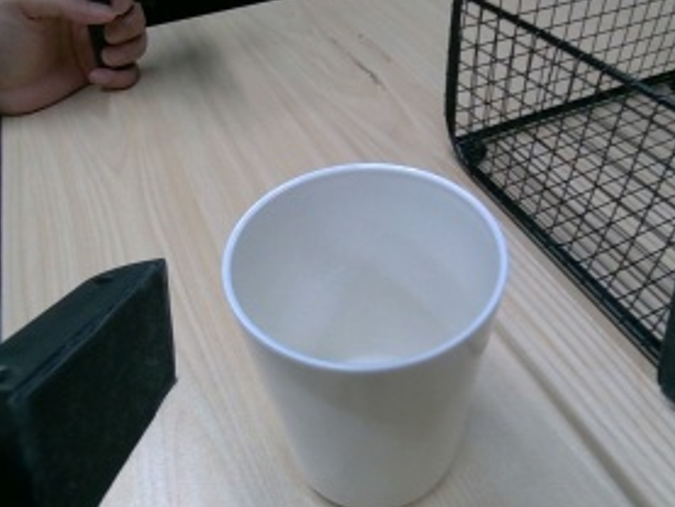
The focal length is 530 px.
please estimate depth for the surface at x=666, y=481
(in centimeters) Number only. 19.0
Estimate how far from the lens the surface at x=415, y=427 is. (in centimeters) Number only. 13.9
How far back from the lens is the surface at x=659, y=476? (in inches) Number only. 7.5
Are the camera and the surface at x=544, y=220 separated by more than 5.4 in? yes
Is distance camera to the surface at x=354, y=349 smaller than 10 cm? no
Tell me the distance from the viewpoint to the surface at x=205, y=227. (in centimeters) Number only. 29.8
